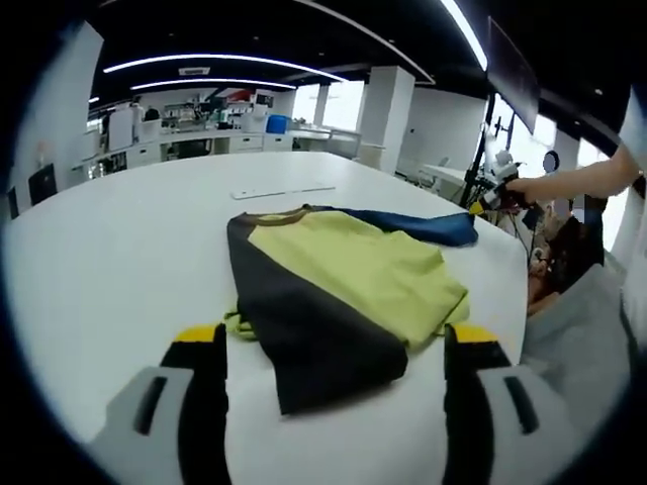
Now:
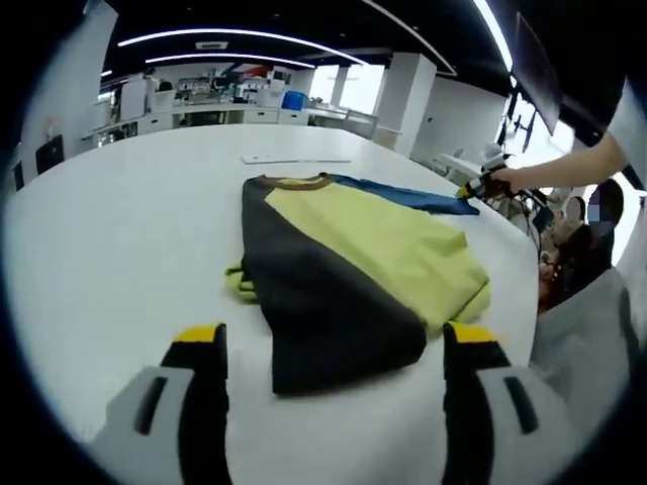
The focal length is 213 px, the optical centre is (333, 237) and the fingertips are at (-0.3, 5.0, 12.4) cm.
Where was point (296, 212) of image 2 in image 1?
[279, 249]
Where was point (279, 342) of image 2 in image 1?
[280, 371]
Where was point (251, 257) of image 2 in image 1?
[244, 298]
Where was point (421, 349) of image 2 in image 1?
[404, 365]
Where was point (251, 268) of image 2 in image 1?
[246, 308]
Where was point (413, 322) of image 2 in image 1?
[395, 344]
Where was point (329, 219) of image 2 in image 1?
[309, 253]
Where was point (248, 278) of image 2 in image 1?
[245, 319]
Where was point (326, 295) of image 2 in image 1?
[314, 327]
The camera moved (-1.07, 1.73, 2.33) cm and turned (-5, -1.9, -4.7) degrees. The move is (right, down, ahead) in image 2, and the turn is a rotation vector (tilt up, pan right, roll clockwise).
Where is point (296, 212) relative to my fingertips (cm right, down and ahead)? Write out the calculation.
Same point in image 1: (279, 249)
Lens distortion: small
With the camera's turn undone = (279, 249) rotated by (5, 1.9, 4.7) degrees = (286, 226)
Disparity in y = 226 - 212 = 14 px
Pixels from centre = 226 - 237 = -11 px
Depth = (focal length * move down - pixels from centre * move ahead) / disparity = (213 * 1.73 - (-11) * 2.33) / 14 = (368.49 - (-25.63)) / 14 = 394.12 / 14 = 28.2 cm
Right of the camera = (x - centre x) * depth / focal length = (296 - 333) * 28.2 / 213 = -4.9 cm
Down from the camera = (y - centre y) * depth / focal length = (212 - 237) * 28.2 / 213 = -3.3 cm
From the fingertips = (right, down, depth) - fingertips = (-4.9, -3.3, 28.2) - (-0.3, 5.0, 12.4) = (-4.6, -8.3, 15.8) cm
Between the fingers? no
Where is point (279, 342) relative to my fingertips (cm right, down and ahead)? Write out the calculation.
Same point in image 1: (280, 371)
Lens distortion: too large to triangulate
Depth: about 13.4 cm
Right of the camera: about -3.8 cm
Down from the camera: about 7.4 cm
From the fingertips = (right, down, depth) - fingertips = (-3.8, 7.4, 13.4) - (-0.3, 5.0, 12.4) = (-3.5, 2.4, 1.0) cm
Between the fingers? no
